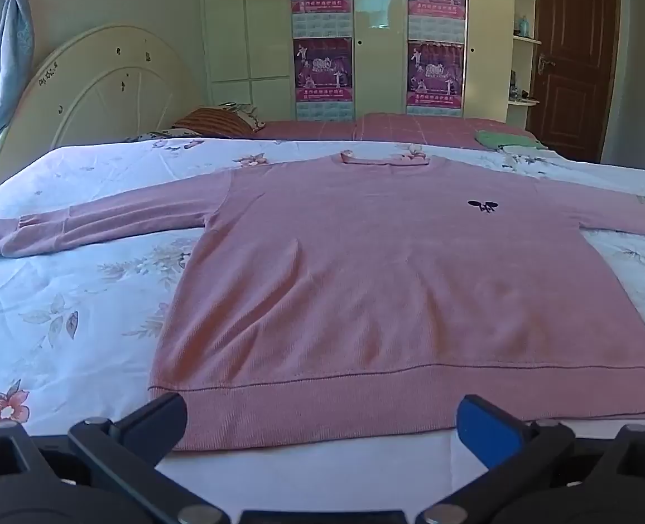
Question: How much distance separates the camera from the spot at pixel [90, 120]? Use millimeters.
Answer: 1332

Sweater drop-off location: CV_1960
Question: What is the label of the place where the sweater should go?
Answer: The sweater should go to CV_1960.

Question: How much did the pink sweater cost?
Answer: Can't tell from the photo.

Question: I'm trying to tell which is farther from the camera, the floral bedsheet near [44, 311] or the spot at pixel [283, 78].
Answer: spot at pixel [283, 78]

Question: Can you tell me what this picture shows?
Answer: A pink sweater is spread out on a bed with a floral sheet, with two dark gripper jaws in the foreground and cabinets and a brown door in the background.

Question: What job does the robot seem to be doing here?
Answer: It seems to be getting ready to fold or handle the sweater laid out on the bed.

